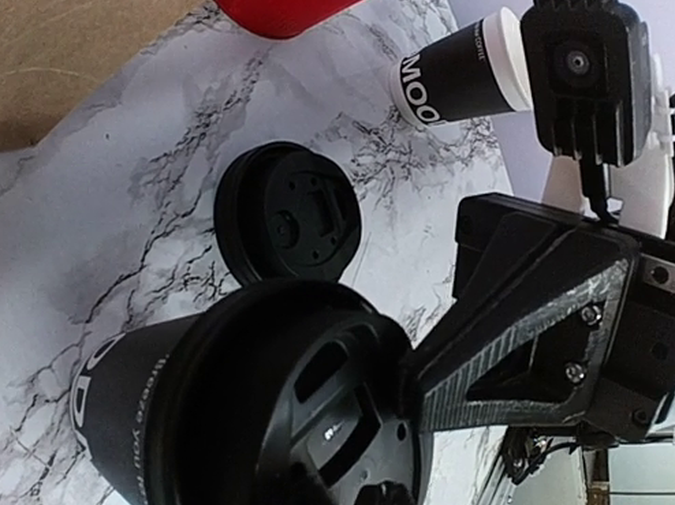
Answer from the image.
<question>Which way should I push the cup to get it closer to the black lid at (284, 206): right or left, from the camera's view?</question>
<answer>left</answer>
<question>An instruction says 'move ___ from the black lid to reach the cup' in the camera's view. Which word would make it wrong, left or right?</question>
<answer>left</answer>
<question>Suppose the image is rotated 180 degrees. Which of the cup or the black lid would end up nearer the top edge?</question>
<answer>the black lid</answer>
